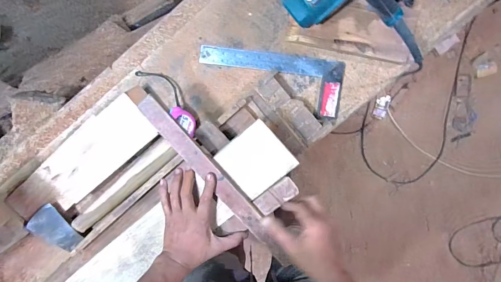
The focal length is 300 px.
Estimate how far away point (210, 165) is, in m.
0.518
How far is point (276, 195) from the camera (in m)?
0.533
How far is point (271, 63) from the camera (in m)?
0.636
